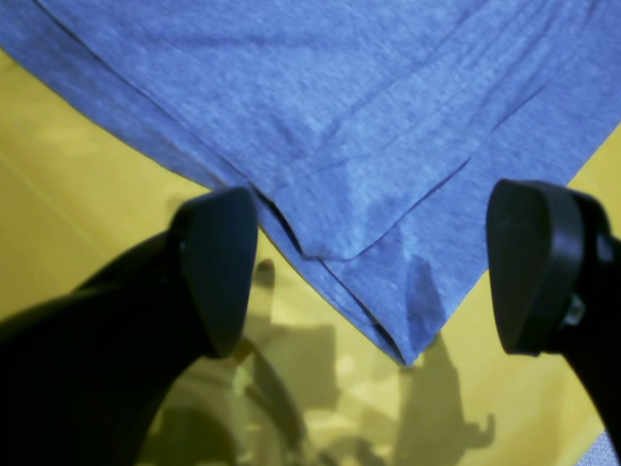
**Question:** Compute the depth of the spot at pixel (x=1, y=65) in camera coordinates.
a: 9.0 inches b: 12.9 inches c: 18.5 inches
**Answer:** a: 9.0 inches

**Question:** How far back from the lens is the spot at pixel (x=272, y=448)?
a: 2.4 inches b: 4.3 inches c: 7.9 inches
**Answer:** c: 7.9 inches

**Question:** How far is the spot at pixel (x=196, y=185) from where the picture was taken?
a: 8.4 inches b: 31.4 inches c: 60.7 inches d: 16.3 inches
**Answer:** a: 8.4 inches

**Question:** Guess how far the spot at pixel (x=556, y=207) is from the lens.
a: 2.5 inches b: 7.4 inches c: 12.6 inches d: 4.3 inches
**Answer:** a: 2.5 inches

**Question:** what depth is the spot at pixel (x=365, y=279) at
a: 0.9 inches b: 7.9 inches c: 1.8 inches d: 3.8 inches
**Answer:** b: 7.9 inches

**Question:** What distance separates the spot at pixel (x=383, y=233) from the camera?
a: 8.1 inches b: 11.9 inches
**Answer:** a: 8.1 inches

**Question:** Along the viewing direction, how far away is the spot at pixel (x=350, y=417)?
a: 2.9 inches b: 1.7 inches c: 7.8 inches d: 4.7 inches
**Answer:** c: 7.8 inches

